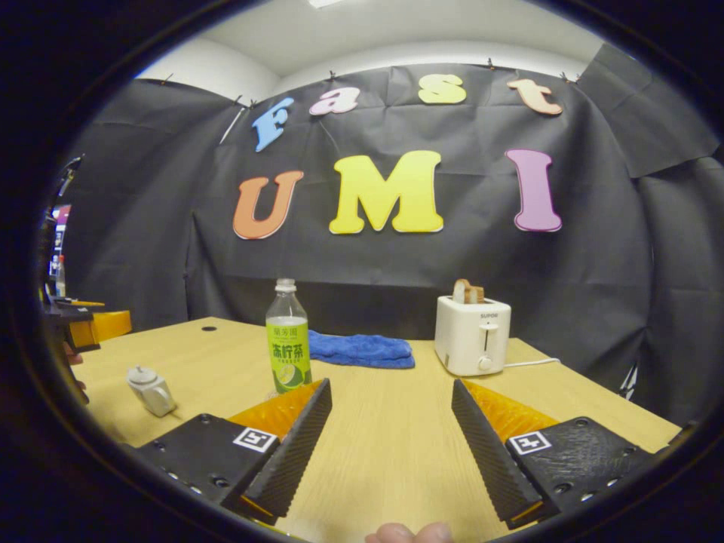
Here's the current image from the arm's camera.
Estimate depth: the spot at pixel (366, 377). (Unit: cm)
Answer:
44.0 centimeters
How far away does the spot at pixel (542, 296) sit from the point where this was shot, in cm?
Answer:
59.2 centimeters
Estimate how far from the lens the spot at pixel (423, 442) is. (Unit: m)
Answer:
0.227 meters
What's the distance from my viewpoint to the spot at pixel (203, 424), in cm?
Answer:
6.3 centimeters
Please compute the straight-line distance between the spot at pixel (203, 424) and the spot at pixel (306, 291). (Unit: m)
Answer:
0.761 meters
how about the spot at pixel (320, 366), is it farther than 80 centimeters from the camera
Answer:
Nope
